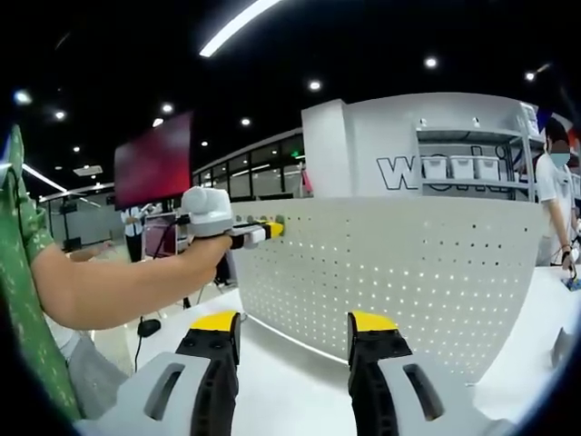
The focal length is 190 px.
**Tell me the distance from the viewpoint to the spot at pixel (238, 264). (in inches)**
That's 21.7 in.

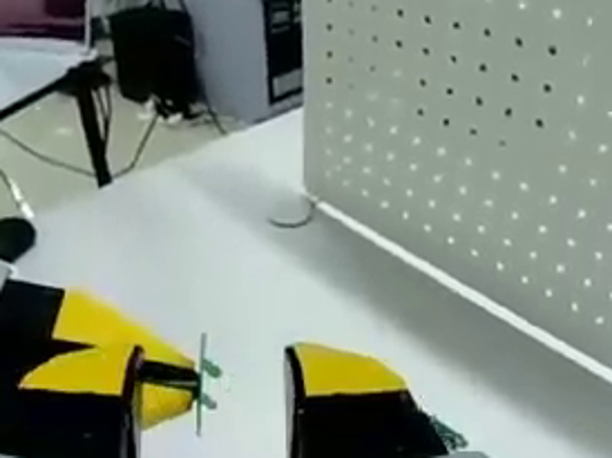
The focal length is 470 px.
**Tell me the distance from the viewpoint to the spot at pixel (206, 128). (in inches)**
That's 95.7 in.

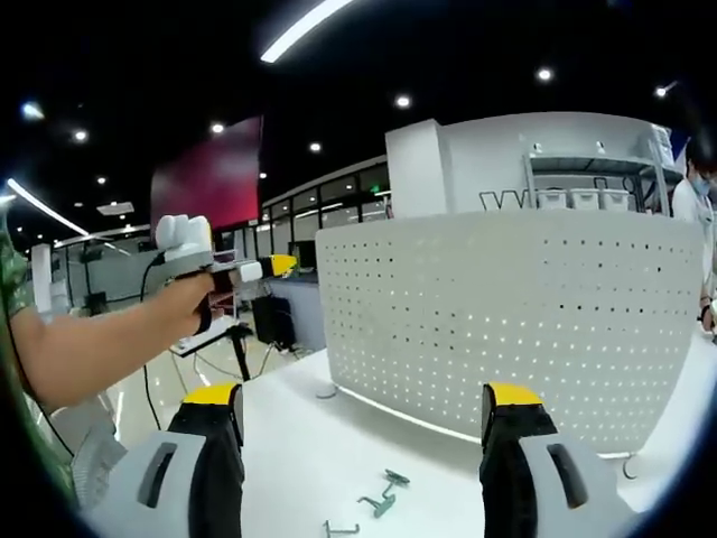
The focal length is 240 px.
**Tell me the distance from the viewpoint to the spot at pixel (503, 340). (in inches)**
That's 10.5 in.

